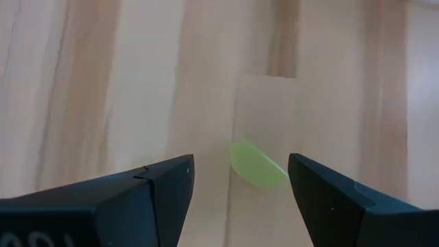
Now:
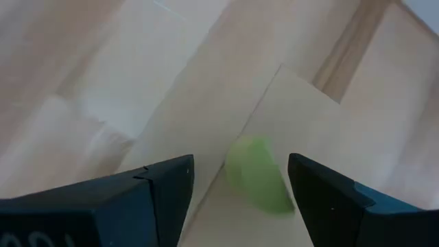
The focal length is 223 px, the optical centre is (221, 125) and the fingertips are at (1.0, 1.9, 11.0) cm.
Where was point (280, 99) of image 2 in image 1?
[250, 99]
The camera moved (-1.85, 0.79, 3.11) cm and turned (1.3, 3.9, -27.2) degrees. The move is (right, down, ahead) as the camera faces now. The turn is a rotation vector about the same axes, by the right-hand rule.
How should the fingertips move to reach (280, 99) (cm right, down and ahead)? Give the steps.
Match in image 1: (250, 99)
Lens distortion: small
Without the rotation = (250, 99) rotated by (-1.3, -3.9, 27.2) degrees = (243, 117)
Disparity in x = 243 - 280 = -37 px
Pixels from centre = 243 - 221 = 22 px
Depth = (focal length * move right - pixels from centre * move ahead) / disparity = (223 * (-1.85) - 22 * 3.11) / (-37) = (-412.55 - 68.42) / (-37) = -480.97 / (-37) = 13.0 cm
Right of the camera = (x - centre x) * depth / focal length = (280 - 221) * 13.0 / 223 = 3.4 cm
Down from the camera = (y - centre y) * depth / focal length = (99 - 125) * 13.0 / 223 = -1.5 cm
Offset = (right, down, depth) - fingertips = (3.4, -1.5, 13.0) - (1.0, 1.9, 11.0) = (2.4, -3.4, 2.0) cm
Is that point where the fingertips would close? no
